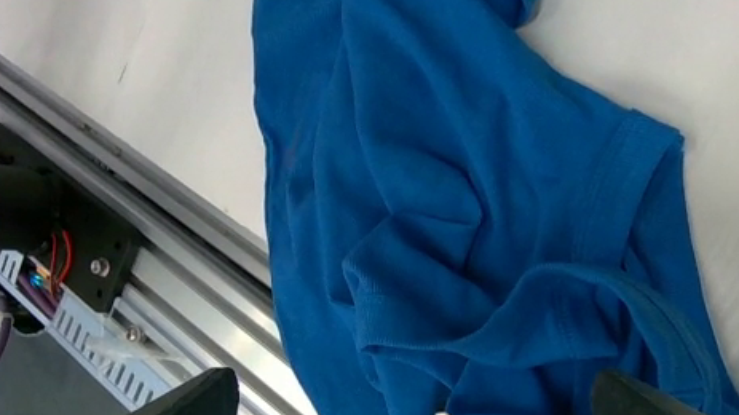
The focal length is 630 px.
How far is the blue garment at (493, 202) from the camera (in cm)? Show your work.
Actual span ~ 23.5 cm
Opposite edges: (270, 264), (684, 151)
Apparent span = sqrt((684 - 270)**2 + (264 - 151)**2) = 429 px
Depth = focal length * actual span / apparent span = 630 * 23.5 / 429 = 34.5 cm
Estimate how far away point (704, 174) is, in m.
0.29
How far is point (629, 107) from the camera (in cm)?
30.4
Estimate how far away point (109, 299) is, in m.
0.45
